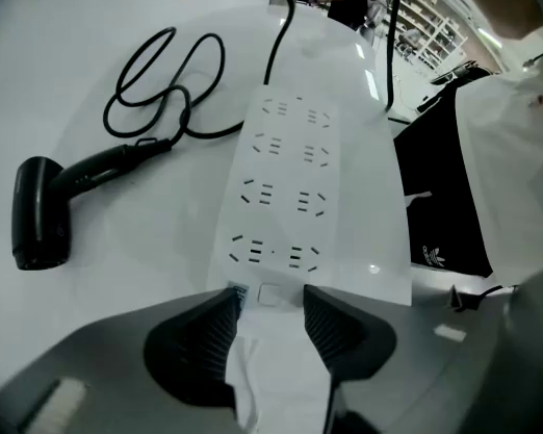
(1) what depth is the long white plastic power strip near column 302, row 184 at
Use centimeters. Leave out the unit.
Solution: 11.7
(2) Depth to point column 196, row 141, please. Use centimeters. Leave out the unit.
Solution: 14.4
(3) Estimate the distance between the camera and point column 282, row 170. Use centimeters. Leave out the unit.
Solution: 11.7
(4) What's the depth to the round white table near column 169, row 218 in centimeters? Leave out the unit.
Solution: 13.2
(5) Assess if point column 365, row 144 is at a larger distance from the camera than point column 378, row 336. Yes or no?
Solution: Yes.
(6) Estimate the camera's range to point column 365, row 118. Use centimeters. Leave out the unit.
Solution: 18.5
(7) Point column 343, row 130 vs point column 240, row 299: is the first one nearer the camera? Yes or no?
Solution: No.
